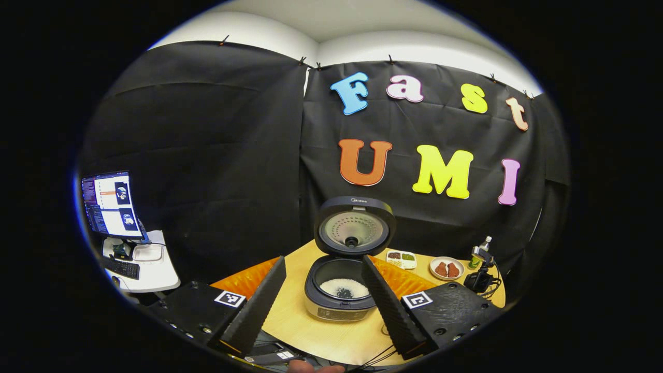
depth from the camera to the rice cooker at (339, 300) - 29.8 centimeters.
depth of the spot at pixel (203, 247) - 63.0 centimeters.
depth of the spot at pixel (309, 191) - 107.8 centimeters.
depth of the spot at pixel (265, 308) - 7.6 centimeters.
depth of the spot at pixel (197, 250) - 60.4 centimeters.
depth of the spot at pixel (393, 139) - 82.4 centimeters.
